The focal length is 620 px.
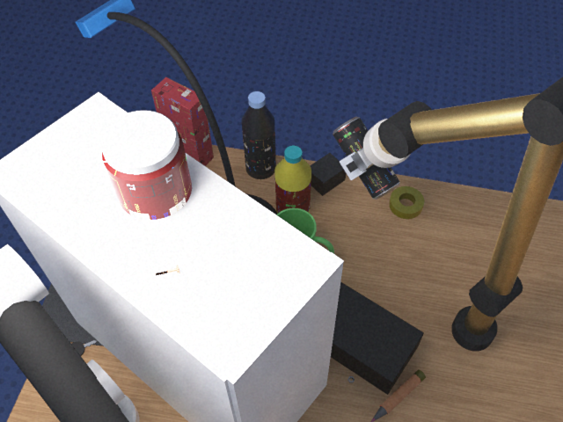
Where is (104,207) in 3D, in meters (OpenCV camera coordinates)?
(-0.204, -0.004, 0.729)

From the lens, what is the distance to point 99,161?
769 millimetres

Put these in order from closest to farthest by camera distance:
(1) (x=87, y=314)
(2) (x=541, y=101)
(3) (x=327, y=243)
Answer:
(2) (x=541, y=101), (1) (x=87, y=314), (3) (x=327, y=243)

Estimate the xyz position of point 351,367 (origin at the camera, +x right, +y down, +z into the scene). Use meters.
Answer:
(0.114, 0.255, 1.012)

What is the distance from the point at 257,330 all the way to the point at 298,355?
0.134 meters

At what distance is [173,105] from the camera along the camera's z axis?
1146 millimetres

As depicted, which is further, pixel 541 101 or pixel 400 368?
pixel 400 368

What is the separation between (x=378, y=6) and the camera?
110.69 inches

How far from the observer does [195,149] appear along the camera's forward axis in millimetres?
1217

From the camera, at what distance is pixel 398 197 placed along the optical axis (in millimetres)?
1204

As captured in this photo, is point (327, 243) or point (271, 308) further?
point (327, 243)

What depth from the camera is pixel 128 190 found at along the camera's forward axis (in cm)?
66.9

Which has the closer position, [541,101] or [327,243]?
[541,101]

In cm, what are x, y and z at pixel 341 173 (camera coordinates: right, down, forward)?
(11.9, -7.4, 122.2)

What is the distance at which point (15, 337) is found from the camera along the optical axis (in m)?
0.657

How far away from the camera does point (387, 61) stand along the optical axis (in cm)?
260.3

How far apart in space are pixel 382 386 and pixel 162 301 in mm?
474

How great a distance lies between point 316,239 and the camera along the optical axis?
1.065 meters

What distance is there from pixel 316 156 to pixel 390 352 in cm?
139.7

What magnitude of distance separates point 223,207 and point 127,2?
43.7cm

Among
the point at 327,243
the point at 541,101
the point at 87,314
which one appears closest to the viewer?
the point at 541,101

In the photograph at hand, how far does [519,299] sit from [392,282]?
0.228 metres

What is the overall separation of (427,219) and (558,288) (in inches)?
10.50
